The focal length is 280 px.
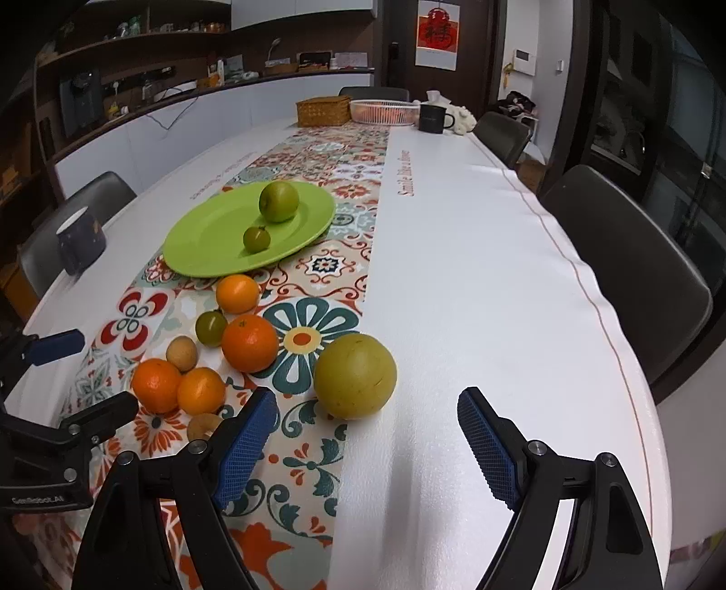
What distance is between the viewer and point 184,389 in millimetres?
150

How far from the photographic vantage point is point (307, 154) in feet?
1.777

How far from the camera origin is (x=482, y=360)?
0.202 m

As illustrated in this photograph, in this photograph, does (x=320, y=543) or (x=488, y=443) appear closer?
(x=488, y=443)

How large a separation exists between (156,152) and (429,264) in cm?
139.8

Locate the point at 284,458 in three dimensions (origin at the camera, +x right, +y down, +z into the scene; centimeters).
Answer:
(-5.1, 9.0, 15.1)

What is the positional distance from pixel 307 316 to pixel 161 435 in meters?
0.154

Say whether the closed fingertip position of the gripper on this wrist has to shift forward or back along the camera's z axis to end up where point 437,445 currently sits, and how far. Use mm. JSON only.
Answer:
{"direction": "forward", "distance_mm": 29}

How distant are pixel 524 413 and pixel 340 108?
980 millimetres

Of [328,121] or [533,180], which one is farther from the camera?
[533,180]

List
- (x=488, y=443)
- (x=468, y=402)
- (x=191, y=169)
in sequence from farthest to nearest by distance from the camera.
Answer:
(x=191, y=169), (x=468, y=402), (x=488, y=443)

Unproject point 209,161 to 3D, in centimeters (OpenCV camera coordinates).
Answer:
(-42.2, -40.5, 58.2)

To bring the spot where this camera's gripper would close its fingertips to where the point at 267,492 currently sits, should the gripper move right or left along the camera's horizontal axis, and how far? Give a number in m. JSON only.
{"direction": "left", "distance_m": 0.060}

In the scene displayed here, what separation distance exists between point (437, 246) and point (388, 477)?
0.240m

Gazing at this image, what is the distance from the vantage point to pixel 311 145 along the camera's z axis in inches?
23.63

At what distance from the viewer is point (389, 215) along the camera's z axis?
34.5 centimetres

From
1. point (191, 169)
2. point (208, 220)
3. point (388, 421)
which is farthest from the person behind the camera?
point (191, 169)

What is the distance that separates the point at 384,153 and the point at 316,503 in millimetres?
626

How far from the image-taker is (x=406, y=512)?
0.427 feet

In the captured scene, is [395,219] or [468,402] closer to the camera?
[468,402]

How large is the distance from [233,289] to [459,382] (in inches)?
7.43

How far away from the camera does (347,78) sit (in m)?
1.416

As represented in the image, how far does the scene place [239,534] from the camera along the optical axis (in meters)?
0.112

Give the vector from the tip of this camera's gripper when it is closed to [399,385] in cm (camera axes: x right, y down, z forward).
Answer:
(2.1, 1.4, 5.9)

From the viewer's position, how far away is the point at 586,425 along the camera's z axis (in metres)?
0.158

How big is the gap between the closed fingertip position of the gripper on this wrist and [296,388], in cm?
7.6

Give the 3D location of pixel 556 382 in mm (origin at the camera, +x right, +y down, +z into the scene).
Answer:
(155, 57, 186)
